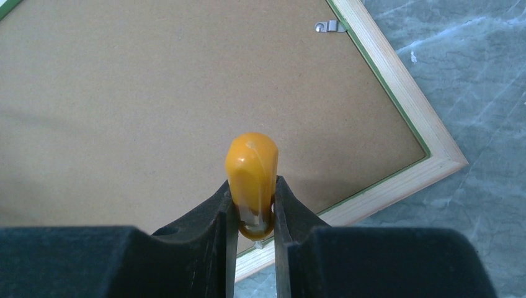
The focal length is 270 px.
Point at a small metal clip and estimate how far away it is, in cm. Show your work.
Position in the image: (333, 26)
Edge pixels: (315, 26), (343, 25)
Apparent size = √((343 − 315)² + (26 − 25)²) = 28 px
Real size ≈ 2.1 cm
Depth = focal length × real size / apparent size = 270 × 2.1 / 28 = 20.2 cm
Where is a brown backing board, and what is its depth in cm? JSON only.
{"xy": [138, 82], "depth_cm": 23.9}
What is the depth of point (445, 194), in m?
0.18
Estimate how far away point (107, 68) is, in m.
0.25
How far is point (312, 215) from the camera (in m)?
0.09
